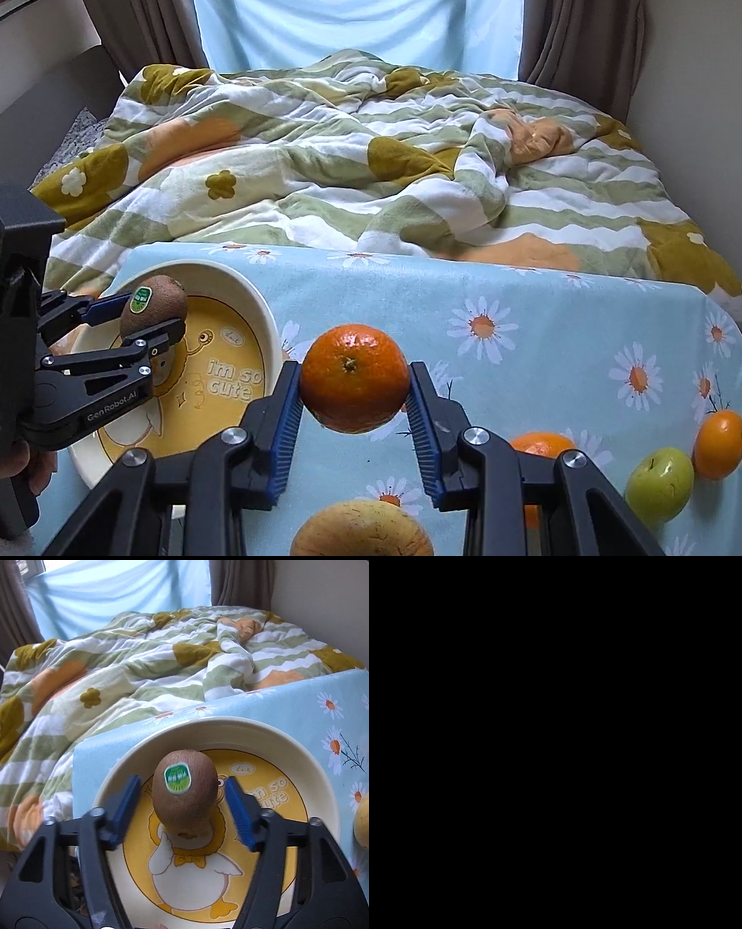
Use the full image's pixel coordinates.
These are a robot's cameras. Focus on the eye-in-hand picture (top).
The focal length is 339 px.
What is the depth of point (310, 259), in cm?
29.0
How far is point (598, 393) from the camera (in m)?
0.191
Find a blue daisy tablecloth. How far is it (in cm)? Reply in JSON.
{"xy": [542, 308], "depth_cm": 23.8}
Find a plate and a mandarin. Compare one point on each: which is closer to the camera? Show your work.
Plate: pixel (263, 313), depth ~ 21.6 cm
Mandarin: pixel (354, 378), depth ~ 9.8 cm
Depths: 9.8 < 21.6
Closer to the camera: mandarin
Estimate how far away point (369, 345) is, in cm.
10.4
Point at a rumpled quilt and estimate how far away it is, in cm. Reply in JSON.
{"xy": [350, 176], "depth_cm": 61.6}
